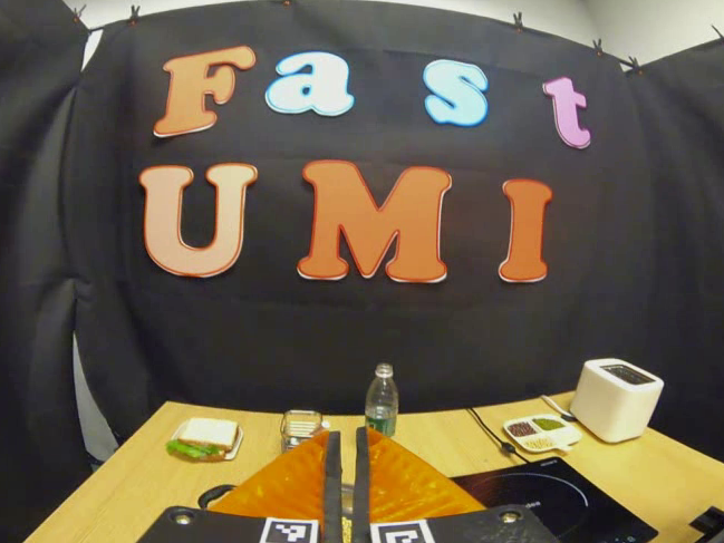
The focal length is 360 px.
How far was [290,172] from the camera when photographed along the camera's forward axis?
2.713 feet

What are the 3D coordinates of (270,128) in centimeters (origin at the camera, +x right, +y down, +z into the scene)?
(-22.7, -40.5, 80.7)

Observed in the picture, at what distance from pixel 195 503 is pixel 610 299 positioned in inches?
41.22

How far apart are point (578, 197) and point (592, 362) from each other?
0.460 meters

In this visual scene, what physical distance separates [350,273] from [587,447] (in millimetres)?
730

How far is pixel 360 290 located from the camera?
34.05 inches

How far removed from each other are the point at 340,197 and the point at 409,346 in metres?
0.448

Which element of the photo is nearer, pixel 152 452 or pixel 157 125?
pixel 152 452

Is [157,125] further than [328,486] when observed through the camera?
Yes

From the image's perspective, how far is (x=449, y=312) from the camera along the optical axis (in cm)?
84.6

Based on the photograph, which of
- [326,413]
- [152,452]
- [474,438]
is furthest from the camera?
[326,413]

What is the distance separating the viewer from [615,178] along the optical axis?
0.742 m

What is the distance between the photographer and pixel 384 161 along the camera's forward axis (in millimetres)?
823

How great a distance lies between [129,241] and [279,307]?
0.457 m

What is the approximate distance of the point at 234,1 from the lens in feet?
2.309

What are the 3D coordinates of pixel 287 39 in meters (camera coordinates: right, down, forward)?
(-0.198, -0.720, 0.767)

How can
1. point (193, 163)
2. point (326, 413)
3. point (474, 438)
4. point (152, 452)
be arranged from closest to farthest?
point (152, 452) < point (474, 438) < point (193, 163) < point (326, 413)

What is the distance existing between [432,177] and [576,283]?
1.561ft

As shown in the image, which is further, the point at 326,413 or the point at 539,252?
the point at 326,413

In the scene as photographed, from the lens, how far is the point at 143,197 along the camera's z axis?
0.786m

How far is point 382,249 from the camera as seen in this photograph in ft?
2.781

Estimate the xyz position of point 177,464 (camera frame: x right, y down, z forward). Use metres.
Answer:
(-0.344, 0.426, 0.522)

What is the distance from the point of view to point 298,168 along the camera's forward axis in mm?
827
